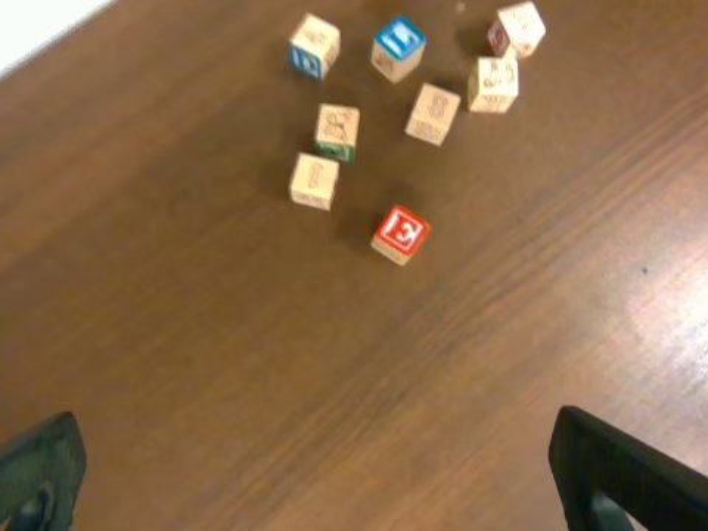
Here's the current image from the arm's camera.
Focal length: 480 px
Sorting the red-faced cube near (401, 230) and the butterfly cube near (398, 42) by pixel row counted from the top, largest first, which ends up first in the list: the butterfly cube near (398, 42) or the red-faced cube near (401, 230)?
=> the red-faced cube
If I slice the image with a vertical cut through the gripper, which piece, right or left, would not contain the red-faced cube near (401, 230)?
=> left
